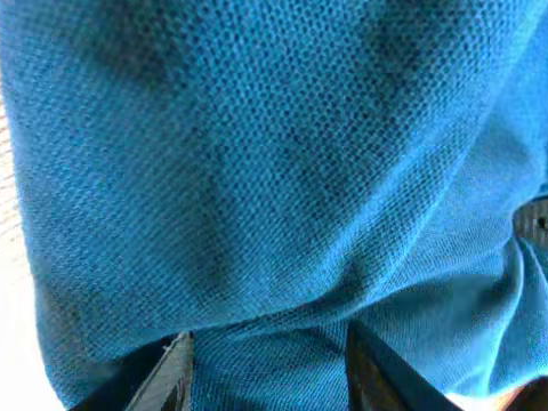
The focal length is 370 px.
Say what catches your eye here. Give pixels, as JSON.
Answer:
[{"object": "blue knit fabric", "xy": [271, 171]}]

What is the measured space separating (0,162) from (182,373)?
0.064 metres

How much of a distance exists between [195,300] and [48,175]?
42mm

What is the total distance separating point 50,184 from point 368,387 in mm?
78

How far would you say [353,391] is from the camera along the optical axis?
3.35 inches

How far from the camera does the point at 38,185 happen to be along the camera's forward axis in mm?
77

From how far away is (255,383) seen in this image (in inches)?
4.23

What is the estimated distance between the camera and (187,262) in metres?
0.086

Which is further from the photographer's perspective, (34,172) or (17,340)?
(17,340)

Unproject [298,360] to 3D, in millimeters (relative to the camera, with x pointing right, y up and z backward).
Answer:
(7, -46, -110)

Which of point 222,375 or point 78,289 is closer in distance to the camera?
point 78,289

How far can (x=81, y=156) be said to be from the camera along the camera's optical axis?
0.075 meters

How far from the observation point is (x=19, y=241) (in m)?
0.091

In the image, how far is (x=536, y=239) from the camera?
0.561 ft

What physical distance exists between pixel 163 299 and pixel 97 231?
0.022 metres

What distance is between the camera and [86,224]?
80 millimetres

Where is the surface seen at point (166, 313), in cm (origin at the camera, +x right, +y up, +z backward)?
(-2.6, -2.6, -8.8)

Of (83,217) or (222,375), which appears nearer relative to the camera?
(83,217)
